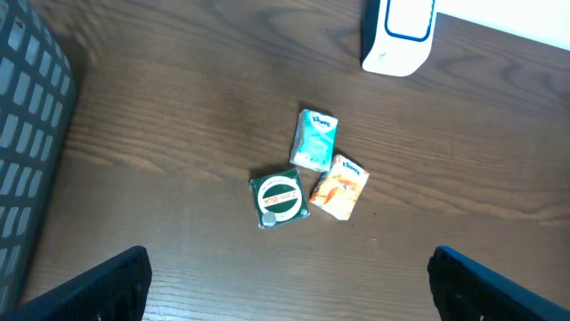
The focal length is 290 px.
How much is the width of the tissue packet located at x=313, y=144? Give it in mm. approx. 53 mm
What is the real-world size of the tissue packet located at x=313, y=144 at its longest? Give it in mm. approx. 76 mm
How far does the camera sit from the tissue packet located at x=313, y=144? Give it in mm. approx. 375 mm
